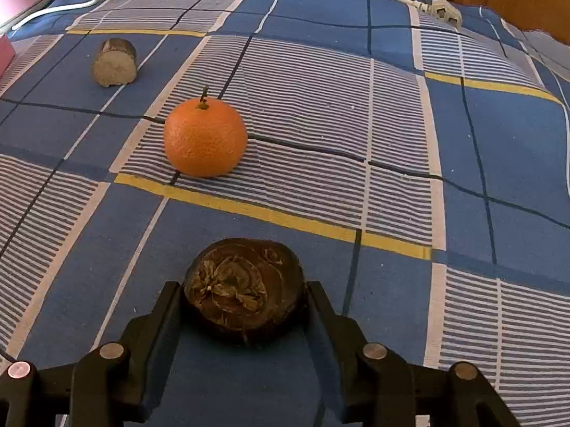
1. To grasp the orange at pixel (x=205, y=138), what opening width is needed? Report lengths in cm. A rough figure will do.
About 4 cm
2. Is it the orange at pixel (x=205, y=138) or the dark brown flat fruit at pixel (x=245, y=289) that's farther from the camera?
The orange
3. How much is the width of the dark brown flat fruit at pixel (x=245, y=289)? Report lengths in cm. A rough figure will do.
About 4 cm
